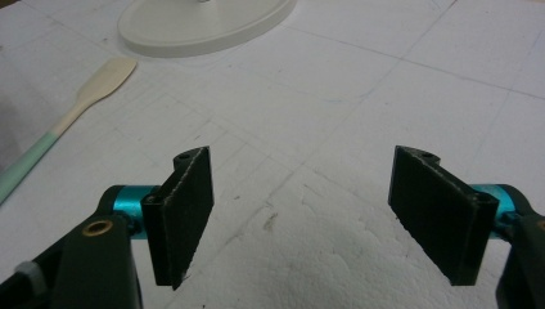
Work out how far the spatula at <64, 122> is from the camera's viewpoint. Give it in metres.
0.222
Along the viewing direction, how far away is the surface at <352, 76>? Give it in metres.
0.209
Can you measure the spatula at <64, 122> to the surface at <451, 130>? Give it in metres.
0.278
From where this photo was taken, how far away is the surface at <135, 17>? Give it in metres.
0.317
